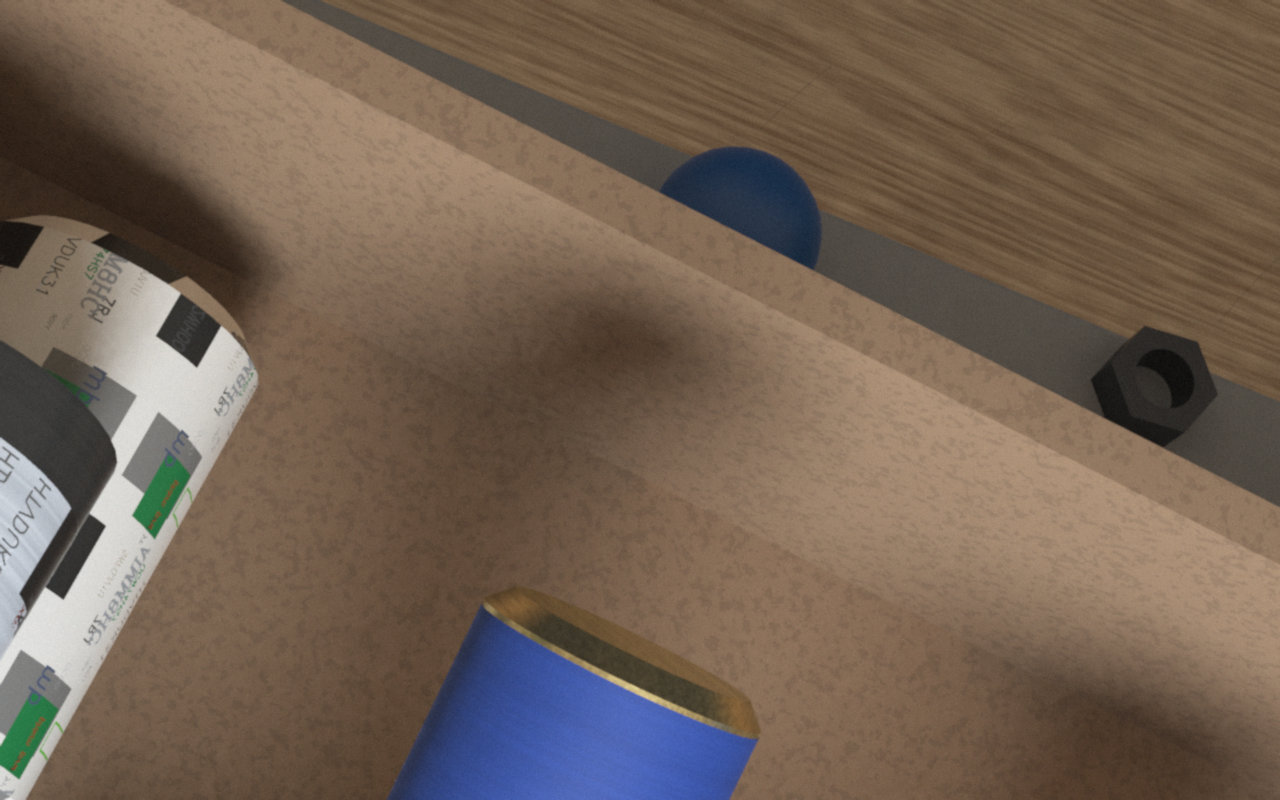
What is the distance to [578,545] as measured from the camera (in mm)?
524

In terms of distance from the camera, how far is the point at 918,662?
0.532m

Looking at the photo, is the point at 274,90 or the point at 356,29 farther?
the point at 356,29

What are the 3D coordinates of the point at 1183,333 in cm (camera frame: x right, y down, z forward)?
(36.7, -4.5, 147.5)

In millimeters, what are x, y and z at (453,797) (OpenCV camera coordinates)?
(-30, 65, 356)

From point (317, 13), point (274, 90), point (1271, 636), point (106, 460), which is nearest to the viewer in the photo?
point (106, 460)

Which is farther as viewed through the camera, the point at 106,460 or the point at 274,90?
the point at 274,90

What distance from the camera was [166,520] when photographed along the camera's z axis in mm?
460

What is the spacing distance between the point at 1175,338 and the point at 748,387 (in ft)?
0.508

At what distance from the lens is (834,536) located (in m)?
0.513

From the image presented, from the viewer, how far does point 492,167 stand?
42.2 centimetres

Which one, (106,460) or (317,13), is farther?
(317,13)

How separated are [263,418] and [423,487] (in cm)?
4.1

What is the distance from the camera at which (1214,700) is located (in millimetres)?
503

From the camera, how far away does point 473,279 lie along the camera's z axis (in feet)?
1.547

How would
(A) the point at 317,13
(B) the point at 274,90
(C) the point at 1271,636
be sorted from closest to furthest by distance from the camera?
(B) the point at 274,90 → (C) the point at 1271,636 → (A) the point at 317,13

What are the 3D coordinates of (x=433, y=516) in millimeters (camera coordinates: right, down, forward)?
(-49, 28, 518)

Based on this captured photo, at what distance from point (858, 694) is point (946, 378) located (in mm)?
124

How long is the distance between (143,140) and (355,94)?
0.081m

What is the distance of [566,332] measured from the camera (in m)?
0.475

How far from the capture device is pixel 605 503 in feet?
1.733

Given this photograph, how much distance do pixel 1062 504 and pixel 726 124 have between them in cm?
102.8

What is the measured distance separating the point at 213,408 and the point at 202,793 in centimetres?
8.9
